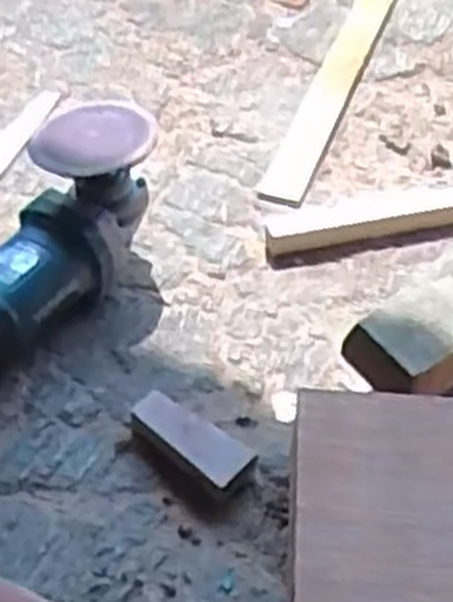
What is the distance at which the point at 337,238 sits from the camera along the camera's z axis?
0.83m

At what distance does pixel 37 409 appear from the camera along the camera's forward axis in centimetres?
71.7

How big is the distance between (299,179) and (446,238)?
5.68 inches

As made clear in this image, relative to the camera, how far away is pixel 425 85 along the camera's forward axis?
100.5 centimetres

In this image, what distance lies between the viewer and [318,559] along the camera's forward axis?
1.840ft

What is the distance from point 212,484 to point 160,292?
0.18 m

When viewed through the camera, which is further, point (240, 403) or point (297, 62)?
point (297, 62)

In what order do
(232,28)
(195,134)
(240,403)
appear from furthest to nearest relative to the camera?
(232,28) → (195,134) → (240,403)

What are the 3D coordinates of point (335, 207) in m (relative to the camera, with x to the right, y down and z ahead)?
(0.093, -0.079, 0.869)

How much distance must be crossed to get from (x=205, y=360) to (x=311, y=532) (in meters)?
0.21

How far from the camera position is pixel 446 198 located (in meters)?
0.88

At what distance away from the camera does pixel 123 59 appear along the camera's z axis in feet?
3.31

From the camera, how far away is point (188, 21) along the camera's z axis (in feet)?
3.47

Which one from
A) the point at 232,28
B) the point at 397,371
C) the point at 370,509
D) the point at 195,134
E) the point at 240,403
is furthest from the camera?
the point at 232,28

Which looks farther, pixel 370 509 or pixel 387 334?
pixel 387 334

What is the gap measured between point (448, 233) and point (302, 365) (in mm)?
189

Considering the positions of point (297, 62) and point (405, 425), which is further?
point (297, 62)

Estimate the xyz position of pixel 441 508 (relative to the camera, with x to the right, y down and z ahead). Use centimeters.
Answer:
(12.3, 11.8, 58.7)

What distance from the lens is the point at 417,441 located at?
62.1cm

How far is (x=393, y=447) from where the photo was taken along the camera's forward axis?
619 mm

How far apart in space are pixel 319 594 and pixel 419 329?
19.7cm

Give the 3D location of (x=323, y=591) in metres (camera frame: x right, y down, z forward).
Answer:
(0.052, 0.152, 0.549)

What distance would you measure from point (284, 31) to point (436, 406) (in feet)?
1.77
